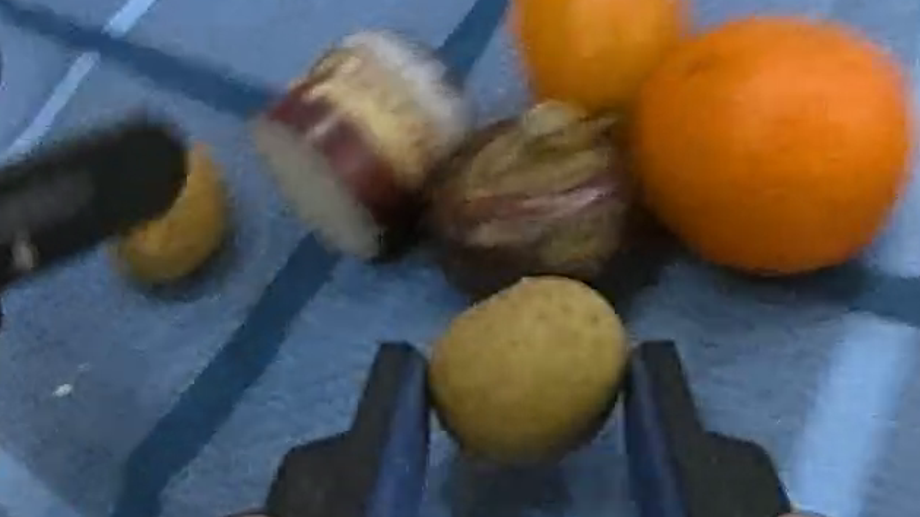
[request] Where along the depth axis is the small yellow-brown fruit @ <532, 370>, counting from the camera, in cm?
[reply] Approximately 10.7 cm
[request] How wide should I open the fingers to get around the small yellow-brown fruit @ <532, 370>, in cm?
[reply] Approximately 2.7 cm
